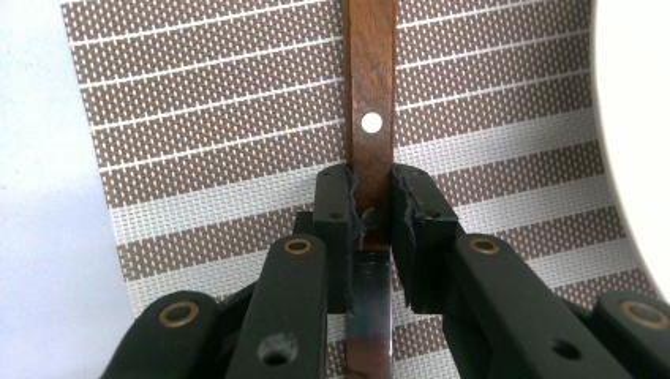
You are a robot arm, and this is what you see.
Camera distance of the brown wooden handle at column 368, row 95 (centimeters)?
The brown wooden handle at column 368, row 95 sits 9.1 centimeters from the camera.
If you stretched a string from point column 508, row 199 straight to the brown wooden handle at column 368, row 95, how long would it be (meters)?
The actual distance between point column 508, row 199 and the brown wooden handle at column 368, row 95 is close to 0.060 meters.
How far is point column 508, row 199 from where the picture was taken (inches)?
Point column 508, row 199 lies at roughly 4.4 inches from the camera.
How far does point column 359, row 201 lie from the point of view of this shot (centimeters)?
Point column 359, row 201 appears at a camera distance of 9.6 centimeters.
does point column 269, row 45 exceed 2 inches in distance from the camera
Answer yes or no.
Yes
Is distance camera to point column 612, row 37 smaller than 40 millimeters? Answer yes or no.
No
